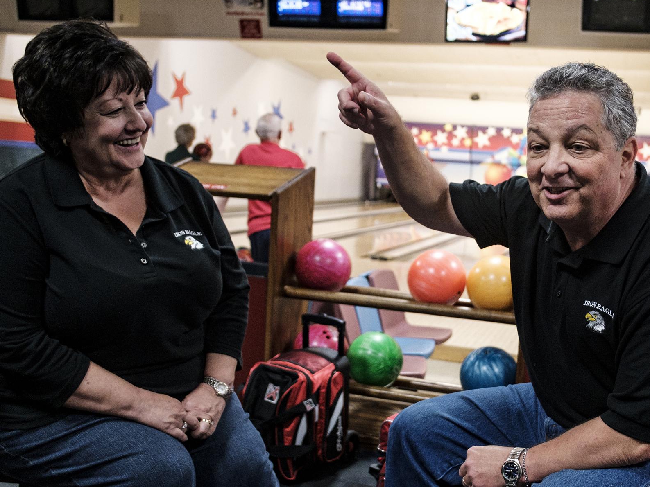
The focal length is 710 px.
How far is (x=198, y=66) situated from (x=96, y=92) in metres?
7.64

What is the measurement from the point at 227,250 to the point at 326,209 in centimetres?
1255

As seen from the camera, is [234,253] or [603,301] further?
[234,253]

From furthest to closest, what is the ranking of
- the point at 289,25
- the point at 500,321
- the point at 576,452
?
the point at 289,25 > the point at 500,321 > the point at 576,452

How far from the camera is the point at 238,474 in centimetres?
136

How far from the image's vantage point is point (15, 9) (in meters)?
5.73

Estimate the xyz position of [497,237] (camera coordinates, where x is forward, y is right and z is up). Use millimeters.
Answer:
(1486, 362, 11)

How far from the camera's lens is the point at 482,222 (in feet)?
4.85

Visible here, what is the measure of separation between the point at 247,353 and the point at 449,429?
1.45 m

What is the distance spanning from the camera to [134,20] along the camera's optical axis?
5.40 metres

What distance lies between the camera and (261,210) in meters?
4.03

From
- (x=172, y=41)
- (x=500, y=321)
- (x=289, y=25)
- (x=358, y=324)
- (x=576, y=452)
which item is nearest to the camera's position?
(x=576, y=452)

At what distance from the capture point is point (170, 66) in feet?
26.0

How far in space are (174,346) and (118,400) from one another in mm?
145

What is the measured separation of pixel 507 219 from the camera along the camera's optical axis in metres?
1.44

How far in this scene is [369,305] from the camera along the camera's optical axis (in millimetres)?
2573

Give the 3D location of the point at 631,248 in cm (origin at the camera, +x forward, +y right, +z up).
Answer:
(115, 50, -1)

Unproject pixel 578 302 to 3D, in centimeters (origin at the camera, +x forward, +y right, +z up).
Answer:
(119, 43, -10)

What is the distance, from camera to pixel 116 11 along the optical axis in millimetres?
5167

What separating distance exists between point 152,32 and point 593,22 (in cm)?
329

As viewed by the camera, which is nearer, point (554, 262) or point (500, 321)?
point (554, 262)

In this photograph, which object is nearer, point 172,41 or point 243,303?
point 243,303

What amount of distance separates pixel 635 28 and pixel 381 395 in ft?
10.1
